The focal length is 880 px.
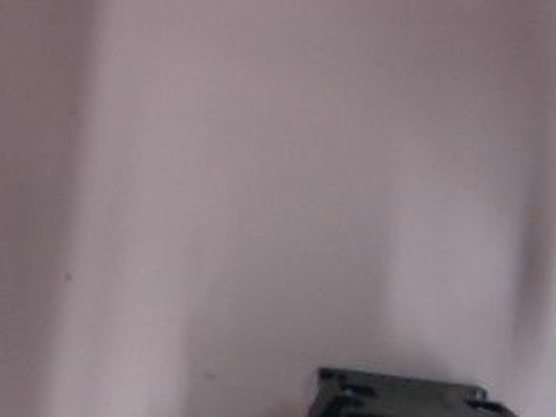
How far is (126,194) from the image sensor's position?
0.520ft

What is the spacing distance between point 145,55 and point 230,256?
0.129ft

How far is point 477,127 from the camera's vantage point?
0.16m

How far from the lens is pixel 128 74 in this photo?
0.15 meters

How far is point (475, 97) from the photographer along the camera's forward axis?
0.16 meters

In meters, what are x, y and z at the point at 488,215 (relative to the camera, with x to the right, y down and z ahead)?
(0.039, 0.001, 0.164)

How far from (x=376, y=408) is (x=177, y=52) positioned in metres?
0.07

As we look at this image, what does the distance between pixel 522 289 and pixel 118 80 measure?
3.29 inches

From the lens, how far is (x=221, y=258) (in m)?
0.16

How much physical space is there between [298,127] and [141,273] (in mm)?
39

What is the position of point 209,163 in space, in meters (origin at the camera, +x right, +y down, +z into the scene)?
(-0.012, -0.008, 0.159)

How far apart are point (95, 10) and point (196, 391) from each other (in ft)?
0.24

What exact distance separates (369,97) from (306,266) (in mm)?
33

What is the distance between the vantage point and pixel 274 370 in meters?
0.17

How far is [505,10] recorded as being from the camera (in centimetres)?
15.9

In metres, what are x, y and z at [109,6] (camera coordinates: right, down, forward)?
(-0.030, -0.035, 0.154)

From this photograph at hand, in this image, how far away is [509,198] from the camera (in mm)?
164

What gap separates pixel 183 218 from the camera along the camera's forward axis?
0.16 m
